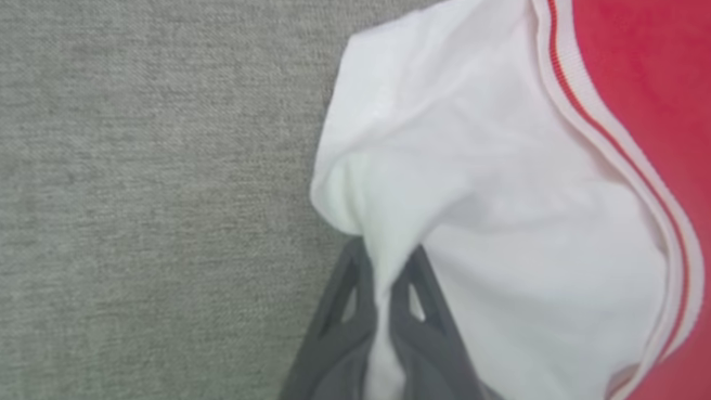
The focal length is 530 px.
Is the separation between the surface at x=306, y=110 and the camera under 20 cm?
yes
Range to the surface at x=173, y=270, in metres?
0.140
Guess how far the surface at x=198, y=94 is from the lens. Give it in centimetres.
14.8
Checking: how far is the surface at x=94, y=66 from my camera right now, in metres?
0.145
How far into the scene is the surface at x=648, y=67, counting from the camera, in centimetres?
16.5
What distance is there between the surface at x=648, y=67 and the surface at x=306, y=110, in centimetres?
11.1
